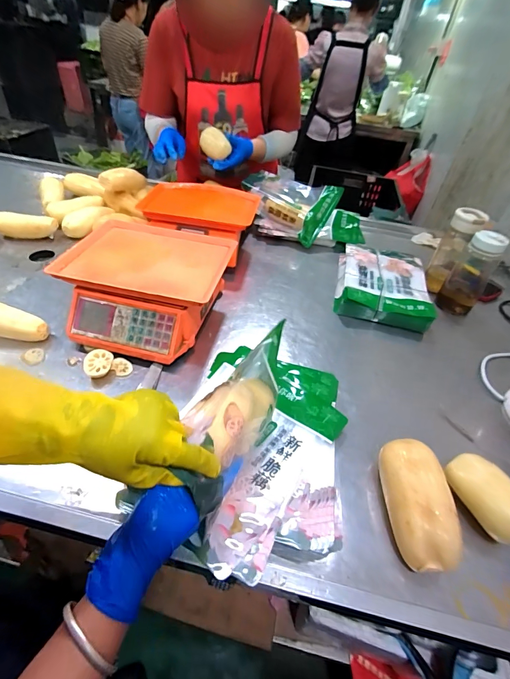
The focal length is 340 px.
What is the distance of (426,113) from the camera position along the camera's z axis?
2168 mm

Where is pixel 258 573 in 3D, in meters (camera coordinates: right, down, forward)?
(0.004, 0.261, 0.373)

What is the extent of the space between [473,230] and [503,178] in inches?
25.06

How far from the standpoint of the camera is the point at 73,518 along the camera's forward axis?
402 mm

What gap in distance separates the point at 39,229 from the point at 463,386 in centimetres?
102.8

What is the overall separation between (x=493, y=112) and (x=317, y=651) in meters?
1.870

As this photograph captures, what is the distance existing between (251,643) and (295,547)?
1.764ft

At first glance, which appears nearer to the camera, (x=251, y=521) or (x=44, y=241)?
(x=251, y=521)

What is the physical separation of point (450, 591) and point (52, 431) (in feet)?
1.545

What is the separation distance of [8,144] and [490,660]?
9.392 ft

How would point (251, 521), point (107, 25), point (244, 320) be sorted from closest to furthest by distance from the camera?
point (251, 521) → point (244, 320) → point (107, 25)

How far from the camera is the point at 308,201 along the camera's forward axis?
0.976 metres

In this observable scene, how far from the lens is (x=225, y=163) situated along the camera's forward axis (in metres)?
0.950

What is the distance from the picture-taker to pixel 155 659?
864 mm

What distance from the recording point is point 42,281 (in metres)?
0.750

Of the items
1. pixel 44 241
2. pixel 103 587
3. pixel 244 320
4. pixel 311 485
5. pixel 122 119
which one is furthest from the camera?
pixel 122 119

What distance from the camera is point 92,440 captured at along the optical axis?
27.8cm

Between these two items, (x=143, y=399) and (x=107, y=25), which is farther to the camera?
(x=107, y=25)

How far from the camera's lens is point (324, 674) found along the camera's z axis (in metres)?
0.816

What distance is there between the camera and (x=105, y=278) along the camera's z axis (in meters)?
0.577

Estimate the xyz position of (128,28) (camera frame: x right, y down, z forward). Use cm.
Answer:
(-70.5, -173.5, 186.9)

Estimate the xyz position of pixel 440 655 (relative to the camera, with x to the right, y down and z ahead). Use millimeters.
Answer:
(311, 530, 562)

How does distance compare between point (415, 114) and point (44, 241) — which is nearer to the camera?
point (44, 241)
